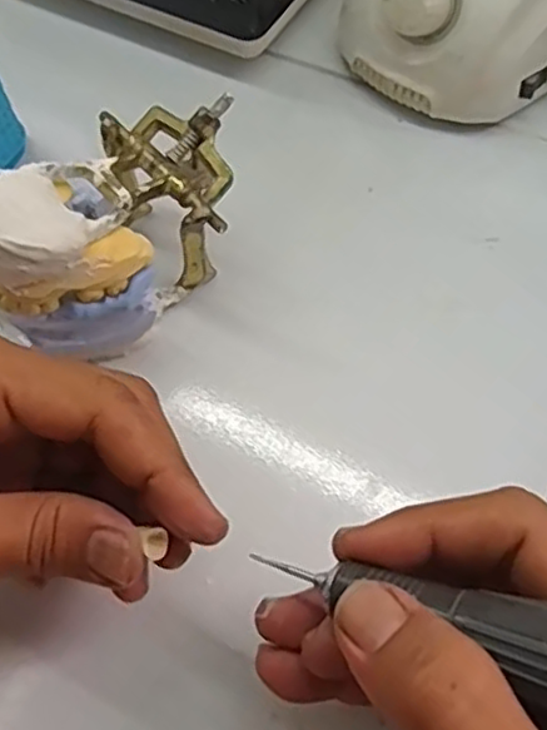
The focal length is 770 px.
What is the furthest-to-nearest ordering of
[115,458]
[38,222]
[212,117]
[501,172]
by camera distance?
[501,172] → [212,117] → [38,222] → [115,458]

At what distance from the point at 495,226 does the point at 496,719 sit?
0.743ft

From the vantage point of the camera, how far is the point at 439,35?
0.335m

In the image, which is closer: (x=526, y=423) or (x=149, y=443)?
(x=149, y=443)

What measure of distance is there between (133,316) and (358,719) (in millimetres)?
157

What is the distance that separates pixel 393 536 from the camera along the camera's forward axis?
0.696 feet

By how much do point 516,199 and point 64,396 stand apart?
0.226 meters

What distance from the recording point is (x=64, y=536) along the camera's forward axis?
22.8 centimetres

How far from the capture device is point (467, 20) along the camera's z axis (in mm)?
323

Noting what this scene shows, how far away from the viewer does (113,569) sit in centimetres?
22.3

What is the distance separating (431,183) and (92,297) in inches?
6.62

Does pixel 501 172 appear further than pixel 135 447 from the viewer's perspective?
Yes

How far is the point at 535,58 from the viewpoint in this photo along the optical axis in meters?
0.337

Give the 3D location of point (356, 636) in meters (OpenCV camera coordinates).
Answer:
(0.020, 0.064, 0.189)

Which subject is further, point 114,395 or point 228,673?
point 228,673

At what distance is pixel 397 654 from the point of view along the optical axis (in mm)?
180

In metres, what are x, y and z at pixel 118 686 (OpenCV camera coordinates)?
(-0.051, 0.105, 0.263)

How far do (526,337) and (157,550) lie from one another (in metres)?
0.174

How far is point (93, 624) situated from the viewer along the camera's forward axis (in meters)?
0.272

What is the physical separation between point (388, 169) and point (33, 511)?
0.226m

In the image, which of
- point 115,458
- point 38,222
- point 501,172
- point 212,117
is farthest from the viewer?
point 501,172

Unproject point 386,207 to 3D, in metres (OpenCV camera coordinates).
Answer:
(0.052, -0.073, 0.348)

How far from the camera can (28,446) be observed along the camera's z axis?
0.261m
